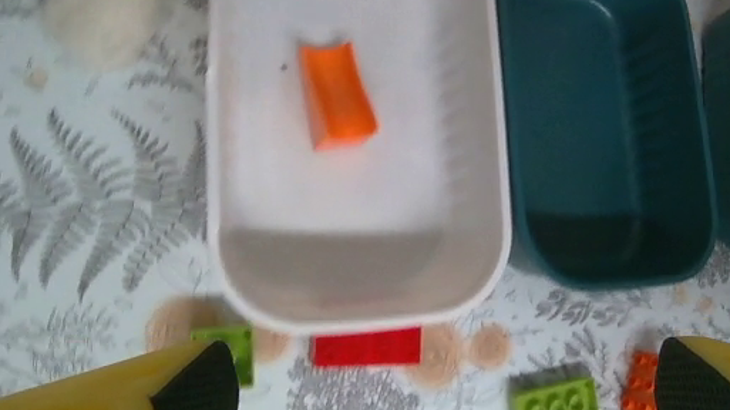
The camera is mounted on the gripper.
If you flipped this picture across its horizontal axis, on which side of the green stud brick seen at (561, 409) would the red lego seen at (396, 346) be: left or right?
left

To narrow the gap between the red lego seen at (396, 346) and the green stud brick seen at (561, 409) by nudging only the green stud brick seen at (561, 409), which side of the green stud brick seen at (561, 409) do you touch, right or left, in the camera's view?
right

